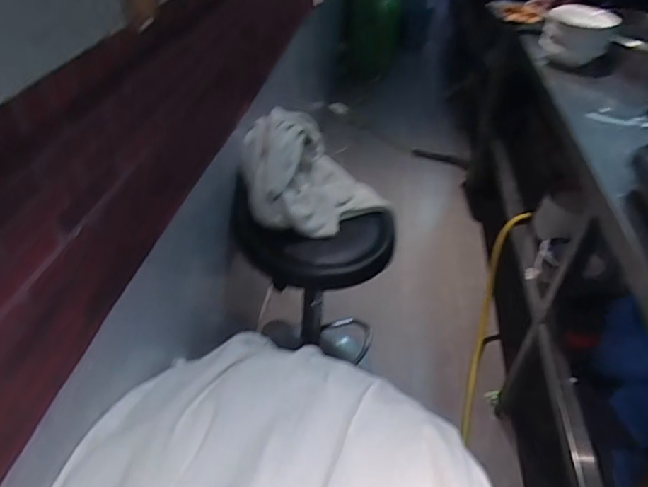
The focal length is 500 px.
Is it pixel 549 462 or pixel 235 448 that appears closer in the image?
pixel 235 448

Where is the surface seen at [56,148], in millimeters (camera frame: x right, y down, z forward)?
(-267, -95, 504)

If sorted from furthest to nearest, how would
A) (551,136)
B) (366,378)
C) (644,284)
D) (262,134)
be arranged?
(551,136)
(262,134)
(644,284)
(366,378)

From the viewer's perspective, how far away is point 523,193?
62.31 inches

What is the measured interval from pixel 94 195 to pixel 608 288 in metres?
1.122

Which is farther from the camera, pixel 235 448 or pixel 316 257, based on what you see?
pixel 316 257

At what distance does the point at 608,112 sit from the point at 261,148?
2.935 feet

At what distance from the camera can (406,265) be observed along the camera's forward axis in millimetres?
1901

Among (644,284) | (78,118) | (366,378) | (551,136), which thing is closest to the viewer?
(78,118)

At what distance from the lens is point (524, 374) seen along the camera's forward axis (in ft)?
4.629

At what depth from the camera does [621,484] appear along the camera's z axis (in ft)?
3.000

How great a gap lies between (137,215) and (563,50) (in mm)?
1277

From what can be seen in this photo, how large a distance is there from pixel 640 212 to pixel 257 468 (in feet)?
2.686

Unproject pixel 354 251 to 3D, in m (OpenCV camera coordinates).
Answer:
(0.069, 0.018, 1.135)

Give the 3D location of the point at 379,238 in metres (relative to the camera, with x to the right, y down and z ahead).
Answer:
(0.129, -0.012, 1.176)

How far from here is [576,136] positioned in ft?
3.988

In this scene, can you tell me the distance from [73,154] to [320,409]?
0.447 m

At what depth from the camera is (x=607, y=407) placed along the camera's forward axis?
40.25 inches

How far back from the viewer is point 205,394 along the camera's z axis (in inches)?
25.36

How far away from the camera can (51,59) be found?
480 mm

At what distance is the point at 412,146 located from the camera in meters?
2.465

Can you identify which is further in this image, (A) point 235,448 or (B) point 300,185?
(B) point 300,185

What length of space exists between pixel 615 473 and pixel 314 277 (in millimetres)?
676
